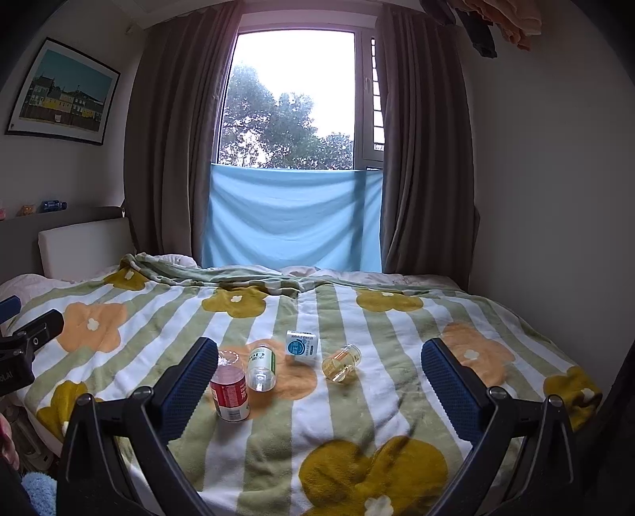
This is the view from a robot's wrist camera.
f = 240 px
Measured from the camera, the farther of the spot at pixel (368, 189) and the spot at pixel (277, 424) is the spot at pixel (368, 189).
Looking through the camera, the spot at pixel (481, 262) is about 115.4cm away.
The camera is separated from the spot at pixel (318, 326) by 72.3cm.
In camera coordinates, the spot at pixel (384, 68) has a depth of 105.0cm.
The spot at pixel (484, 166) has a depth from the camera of 105.0cm.
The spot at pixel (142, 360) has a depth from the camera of 46.7cm.
